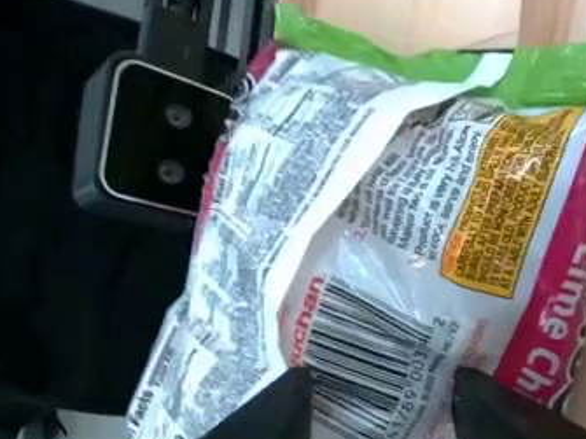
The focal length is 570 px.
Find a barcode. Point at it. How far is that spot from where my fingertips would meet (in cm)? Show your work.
Where the fingertips would meet: at (386, 390), depth ≈ 10.9 cm
Barcode: at (368, 340), depth ≈ 9.4 cm
Ahead = object depth − fingertip depth = 9.4 − 10.9 = -1.5 cm
Right of the fingertips ≈ -0.4 cm
Down from the fingertips ≈ -1.1 cm
Straight-line distance = √(ahead² + right² + down²) = √((-1.5)² + (-0.4)² + (-1.1)²) = 1.9 cm
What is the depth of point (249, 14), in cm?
20.9
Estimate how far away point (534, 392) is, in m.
0.089
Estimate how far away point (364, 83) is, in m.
0.116
